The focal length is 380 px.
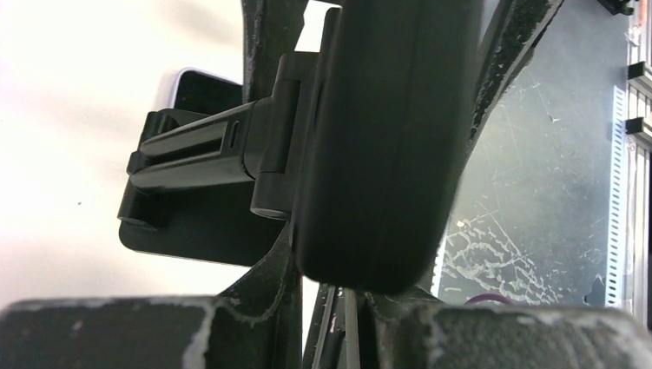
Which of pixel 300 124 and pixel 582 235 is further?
pixel 582 235

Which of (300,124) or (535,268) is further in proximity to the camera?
(535,268)

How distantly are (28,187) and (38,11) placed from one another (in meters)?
0.138

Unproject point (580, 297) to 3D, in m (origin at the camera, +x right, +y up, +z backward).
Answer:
(0.373, -0.166, -0.542)

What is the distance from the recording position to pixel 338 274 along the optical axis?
60 millimetres

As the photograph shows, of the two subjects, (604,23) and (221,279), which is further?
(604,23)

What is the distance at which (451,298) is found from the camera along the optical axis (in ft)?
1.427

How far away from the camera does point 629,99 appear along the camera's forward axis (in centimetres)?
67.4

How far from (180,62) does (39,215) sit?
165 mm

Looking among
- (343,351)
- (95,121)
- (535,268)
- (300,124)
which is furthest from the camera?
(535,268)

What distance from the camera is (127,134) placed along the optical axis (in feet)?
1.013

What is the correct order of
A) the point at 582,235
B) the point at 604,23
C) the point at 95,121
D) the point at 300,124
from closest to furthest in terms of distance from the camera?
1. the point at 300,124
2. the point at 95,121
3. the point at 582,235
4. the point at 604,23

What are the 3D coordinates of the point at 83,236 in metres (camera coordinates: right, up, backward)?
(-0.185, -0.040, -0.288)

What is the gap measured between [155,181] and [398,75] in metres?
0.121

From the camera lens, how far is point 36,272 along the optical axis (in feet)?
0.894

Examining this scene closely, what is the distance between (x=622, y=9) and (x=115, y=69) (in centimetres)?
84.4

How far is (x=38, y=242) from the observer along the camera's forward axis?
275 mm

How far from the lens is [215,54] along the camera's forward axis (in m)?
0.349

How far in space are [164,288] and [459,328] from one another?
319 millimetres

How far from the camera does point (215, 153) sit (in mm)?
121

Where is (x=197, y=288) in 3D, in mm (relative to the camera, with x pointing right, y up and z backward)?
(-109, -88, -319)

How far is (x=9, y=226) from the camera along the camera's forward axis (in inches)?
10.60

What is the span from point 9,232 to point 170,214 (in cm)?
18.7
